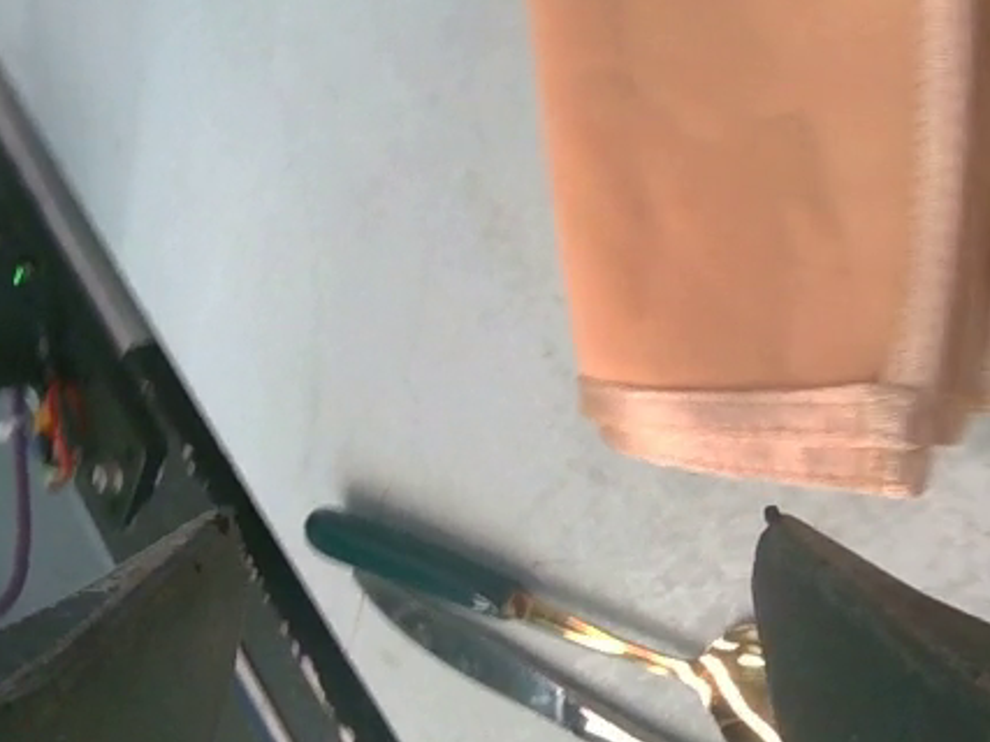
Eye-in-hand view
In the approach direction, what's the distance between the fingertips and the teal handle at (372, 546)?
73 mm ahead.
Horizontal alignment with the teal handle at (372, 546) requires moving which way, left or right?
That's left.
